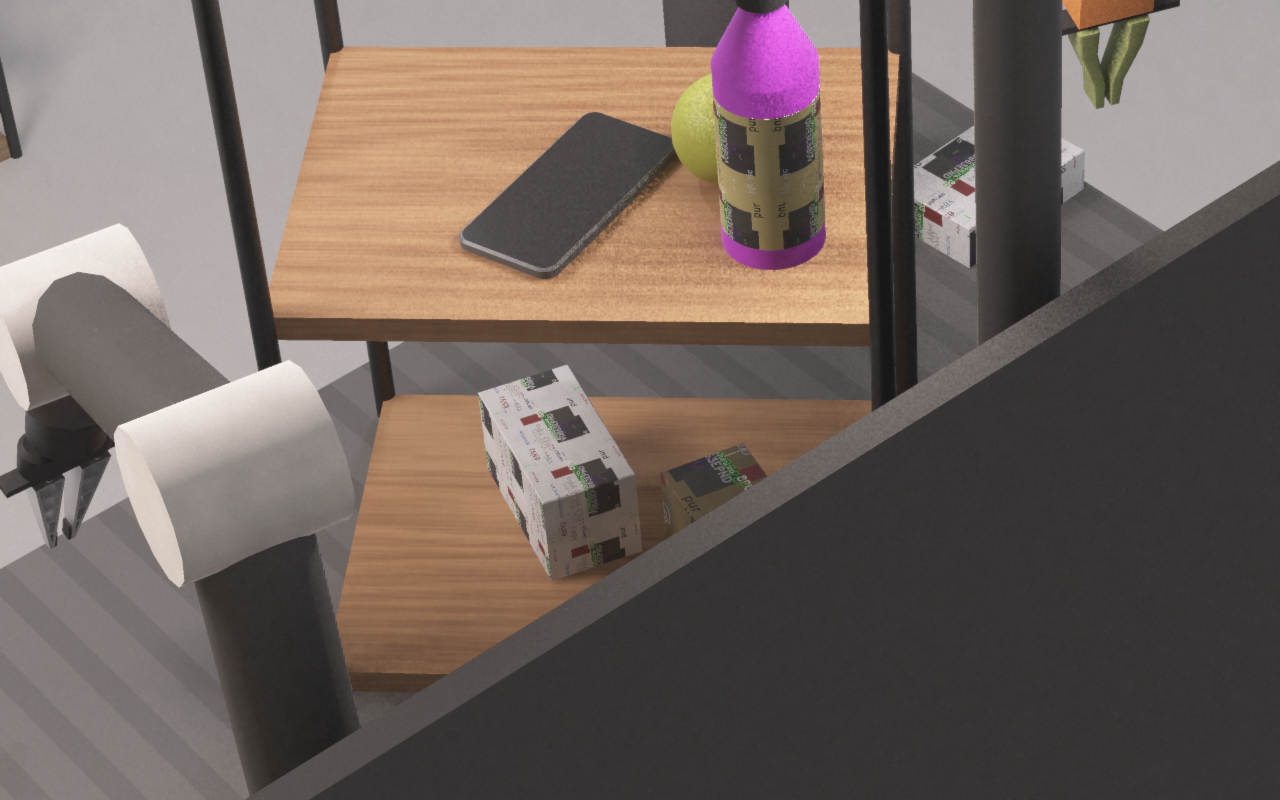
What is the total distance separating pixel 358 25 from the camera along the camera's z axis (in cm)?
440.8

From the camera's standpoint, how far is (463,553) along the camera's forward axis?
2382 millimetres

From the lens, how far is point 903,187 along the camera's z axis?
233.3 cm

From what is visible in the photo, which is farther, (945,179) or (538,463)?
(945,179)

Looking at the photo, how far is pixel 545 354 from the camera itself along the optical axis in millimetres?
2555

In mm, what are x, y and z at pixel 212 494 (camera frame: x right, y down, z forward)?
(-201, 44, 1684)

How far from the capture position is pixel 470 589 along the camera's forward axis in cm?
235.6

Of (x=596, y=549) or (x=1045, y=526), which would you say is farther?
(x=596, y=549)

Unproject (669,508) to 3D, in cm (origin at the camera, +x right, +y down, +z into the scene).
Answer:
(1.9, 7.1, 234.4)

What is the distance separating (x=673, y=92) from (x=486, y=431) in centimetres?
29.4

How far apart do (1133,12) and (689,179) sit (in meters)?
0.287

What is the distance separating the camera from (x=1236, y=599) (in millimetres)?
2087

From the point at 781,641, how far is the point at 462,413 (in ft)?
2.359

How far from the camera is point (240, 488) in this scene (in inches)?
66.48

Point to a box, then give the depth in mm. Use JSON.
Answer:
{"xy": [560, 472], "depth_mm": 2331}

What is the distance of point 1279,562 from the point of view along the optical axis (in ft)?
6.885

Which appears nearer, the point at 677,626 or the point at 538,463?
the point at 677,626

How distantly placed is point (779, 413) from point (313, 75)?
197.5 cm
